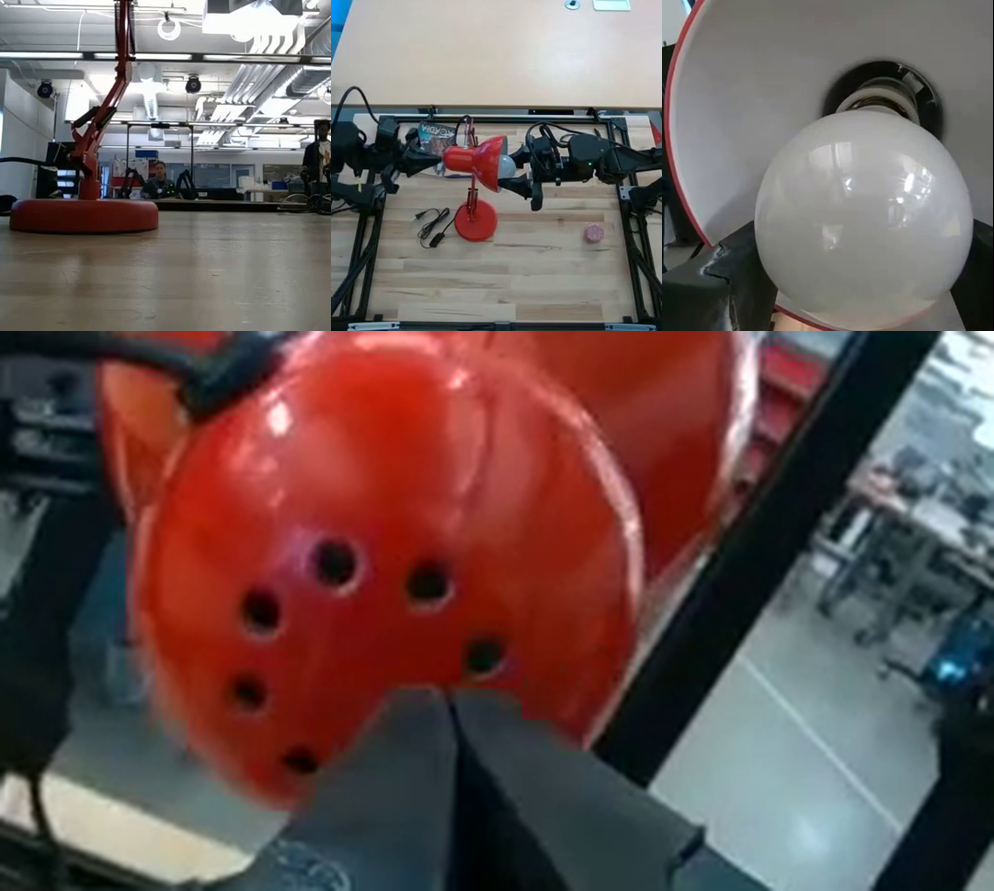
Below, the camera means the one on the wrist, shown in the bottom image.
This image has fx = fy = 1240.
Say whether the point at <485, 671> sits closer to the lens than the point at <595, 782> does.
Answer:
No
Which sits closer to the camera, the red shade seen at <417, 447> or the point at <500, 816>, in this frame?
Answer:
point at <500, 816>
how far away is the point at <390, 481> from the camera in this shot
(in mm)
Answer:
121
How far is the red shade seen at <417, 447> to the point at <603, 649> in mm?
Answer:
28
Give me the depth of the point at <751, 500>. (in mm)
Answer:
728
